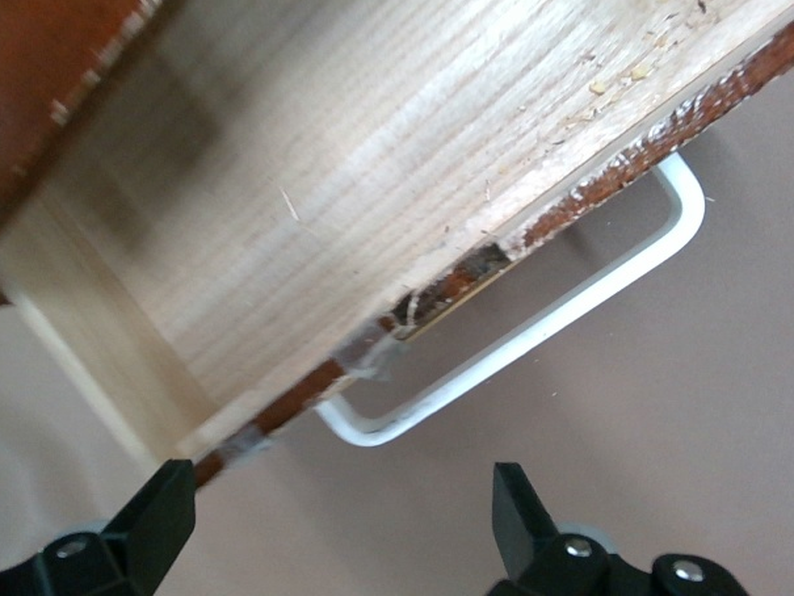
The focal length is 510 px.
Q: Need the left-right offset of the white handle wrt the fingertips. Answer in inches.
A: Right 0.2 inches.
Q: Give the along-axis distance from the fingertip plane to the white handle. Answer in inches.
A: 2.0 inches.
